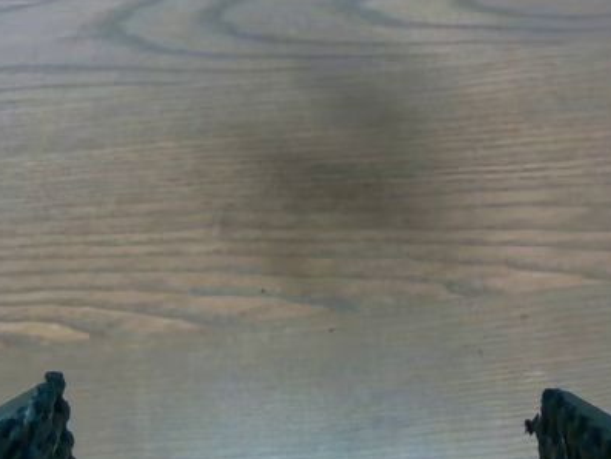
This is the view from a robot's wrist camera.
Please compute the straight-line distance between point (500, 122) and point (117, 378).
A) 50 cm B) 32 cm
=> B
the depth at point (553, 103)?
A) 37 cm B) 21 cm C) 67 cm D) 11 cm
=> A
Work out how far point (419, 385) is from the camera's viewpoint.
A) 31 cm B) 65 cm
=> A
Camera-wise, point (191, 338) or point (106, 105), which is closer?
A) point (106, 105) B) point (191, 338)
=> B
